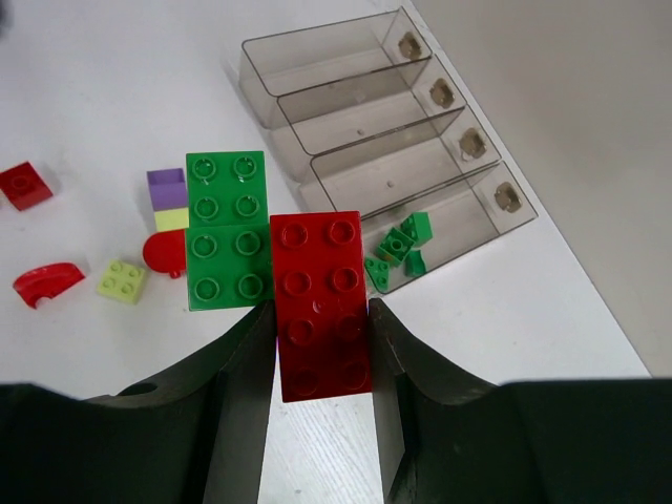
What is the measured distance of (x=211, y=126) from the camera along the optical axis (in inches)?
18.37

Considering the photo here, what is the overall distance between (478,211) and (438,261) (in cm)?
9.9

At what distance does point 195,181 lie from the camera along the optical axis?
0.165 m

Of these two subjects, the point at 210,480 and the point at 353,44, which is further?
the point at 353,44

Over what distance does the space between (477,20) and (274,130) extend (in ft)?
1.053

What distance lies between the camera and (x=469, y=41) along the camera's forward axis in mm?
575

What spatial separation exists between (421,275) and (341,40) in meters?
0.317

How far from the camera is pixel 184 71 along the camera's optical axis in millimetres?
480

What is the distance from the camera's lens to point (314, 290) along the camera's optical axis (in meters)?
0.141

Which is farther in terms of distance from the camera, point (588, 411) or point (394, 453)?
point (394, 453)

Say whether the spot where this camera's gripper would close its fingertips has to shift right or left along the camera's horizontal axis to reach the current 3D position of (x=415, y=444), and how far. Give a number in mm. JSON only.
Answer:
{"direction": "right", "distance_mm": 17}

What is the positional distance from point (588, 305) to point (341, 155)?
0.378 metres

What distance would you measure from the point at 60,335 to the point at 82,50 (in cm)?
31.1

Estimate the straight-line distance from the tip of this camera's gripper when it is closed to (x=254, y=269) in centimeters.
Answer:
3.0

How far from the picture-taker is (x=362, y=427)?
40.6 cm

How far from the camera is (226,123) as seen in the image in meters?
0.474

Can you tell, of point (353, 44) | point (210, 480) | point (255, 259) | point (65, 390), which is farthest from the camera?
point (353, 44)

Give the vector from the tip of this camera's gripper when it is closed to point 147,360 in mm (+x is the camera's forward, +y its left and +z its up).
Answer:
(222, 166, -76)

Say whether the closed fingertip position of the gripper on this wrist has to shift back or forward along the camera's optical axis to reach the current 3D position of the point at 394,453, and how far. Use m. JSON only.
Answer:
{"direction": "back", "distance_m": 0.067}

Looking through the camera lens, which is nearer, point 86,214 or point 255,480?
point 255,480

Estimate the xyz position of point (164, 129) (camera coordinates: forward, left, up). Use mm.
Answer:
(449, 189, 136)

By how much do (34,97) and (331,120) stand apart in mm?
318

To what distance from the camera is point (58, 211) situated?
1.278ft

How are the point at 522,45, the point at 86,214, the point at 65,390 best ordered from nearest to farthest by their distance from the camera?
the point at 65,390, the point at 86,214, the point at 522,45

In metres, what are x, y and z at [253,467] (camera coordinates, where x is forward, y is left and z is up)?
(0.100, 0.020, -0.051)

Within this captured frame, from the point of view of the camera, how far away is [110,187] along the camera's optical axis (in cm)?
41.2

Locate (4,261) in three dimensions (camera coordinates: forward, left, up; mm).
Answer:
(364, 296, -6)
